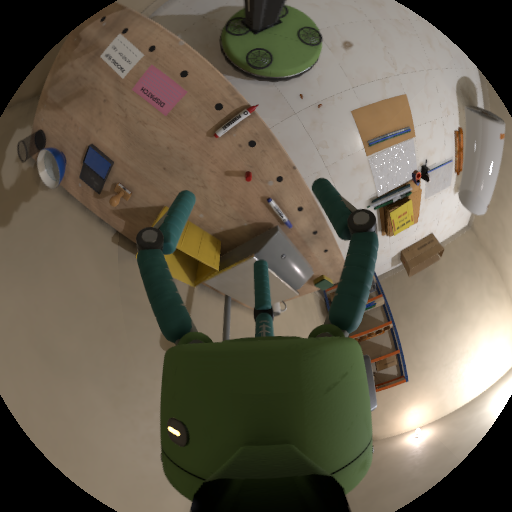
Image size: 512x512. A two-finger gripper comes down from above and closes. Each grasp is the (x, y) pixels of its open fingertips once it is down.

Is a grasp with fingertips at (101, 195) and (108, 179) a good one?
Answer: No

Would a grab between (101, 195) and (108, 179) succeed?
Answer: No

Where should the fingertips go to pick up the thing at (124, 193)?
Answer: [[110, 193], [124, 202]]

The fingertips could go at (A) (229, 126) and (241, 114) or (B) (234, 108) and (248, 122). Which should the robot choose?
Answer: B

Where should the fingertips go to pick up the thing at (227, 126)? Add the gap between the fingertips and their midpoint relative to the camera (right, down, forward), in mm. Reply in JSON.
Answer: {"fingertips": [[229, 114], [240, 126]], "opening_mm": 38, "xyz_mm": [-45, -297, 302]}

